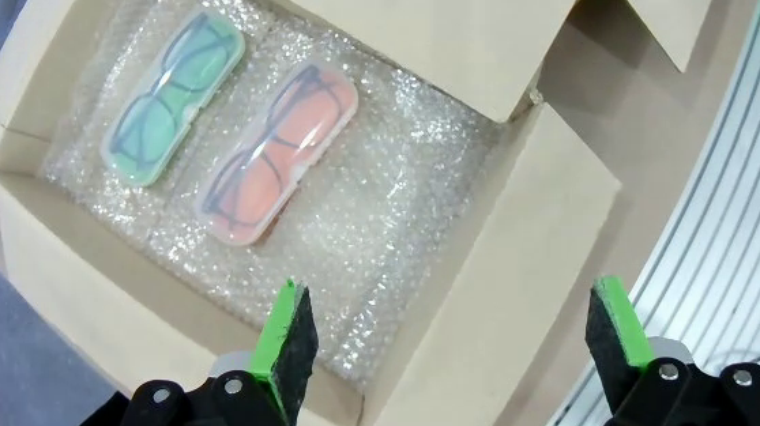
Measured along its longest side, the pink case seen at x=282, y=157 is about 17 centimetres.
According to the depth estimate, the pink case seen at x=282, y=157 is 39 centimetres from the camera.
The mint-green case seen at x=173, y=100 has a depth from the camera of 39 centimetres.
